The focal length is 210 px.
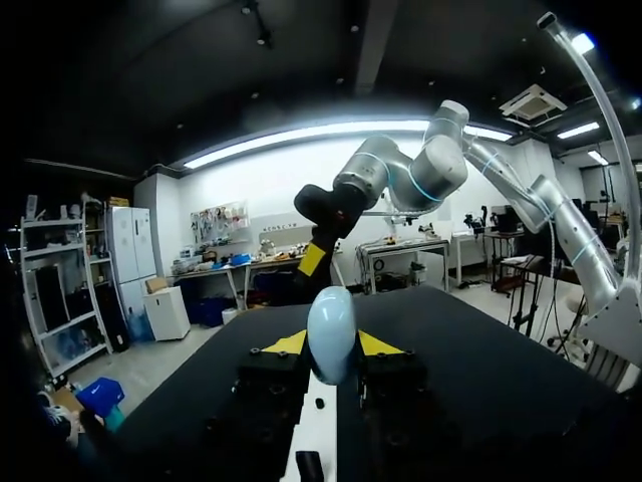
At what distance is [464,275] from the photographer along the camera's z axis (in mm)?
3132

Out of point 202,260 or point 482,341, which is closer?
point 482,341

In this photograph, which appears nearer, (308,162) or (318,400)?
(318,400)

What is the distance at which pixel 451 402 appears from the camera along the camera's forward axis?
0.192m

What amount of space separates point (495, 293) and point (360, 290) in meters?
1.970

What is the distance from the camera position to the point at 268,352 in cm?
7.7

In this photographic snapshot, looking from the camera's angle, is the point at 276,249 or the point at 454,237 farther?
the point at 276,249

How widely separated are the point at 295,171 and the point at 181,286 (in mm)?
2501

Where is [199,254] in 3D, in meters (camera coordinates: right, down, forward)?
(-2.284, 0.027, 3.018)

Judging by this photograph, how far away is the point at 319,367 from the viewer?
90 mm

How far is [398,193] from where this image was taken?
0.412 m

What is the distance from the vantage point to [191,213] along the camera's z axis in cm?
308.8

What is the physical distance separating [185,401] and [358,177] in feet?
1.651

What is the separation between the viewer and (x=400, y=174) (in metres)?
0.391

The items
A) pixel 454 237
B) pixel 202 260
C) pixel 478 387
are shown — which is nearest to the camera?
pixel 478 387

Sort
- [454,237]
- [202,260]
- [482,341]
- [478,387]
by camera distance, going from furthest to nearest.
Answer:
[202,260] → [454,237] → [482,341] → [478,387]

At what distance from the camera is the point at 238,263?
2.695 metres

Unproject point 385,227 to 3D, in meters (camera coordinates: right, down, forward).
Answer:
(0.728, -0.371, 3.023)

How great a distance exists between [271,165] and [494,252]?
136.59 inches

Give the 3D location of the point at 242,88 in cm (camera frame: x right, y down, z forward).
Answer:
(-131.3, -230.3, 209.1)

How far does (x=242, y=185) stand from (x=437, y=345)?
3.458 metres

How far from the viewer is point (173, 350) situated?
1.640 meters

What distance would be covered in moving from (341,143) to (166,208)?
125.39 inches
